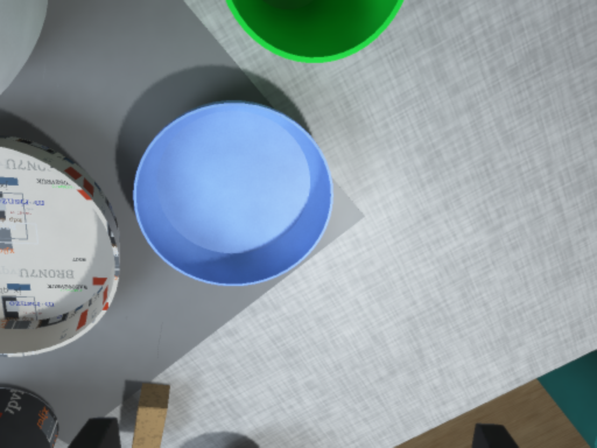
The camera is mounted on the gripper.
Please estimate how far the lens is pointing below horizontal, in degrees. 63 degrees
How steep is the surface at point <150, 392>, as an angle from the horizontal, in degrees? 90 degrees
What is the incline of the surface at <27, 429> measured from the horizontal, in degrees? 90 degrees
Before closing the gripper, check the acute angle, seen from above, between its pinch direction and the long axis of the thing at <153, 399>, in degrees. 77 degrees
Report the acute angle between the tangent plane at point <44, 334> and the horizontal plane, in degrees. 81 degrees
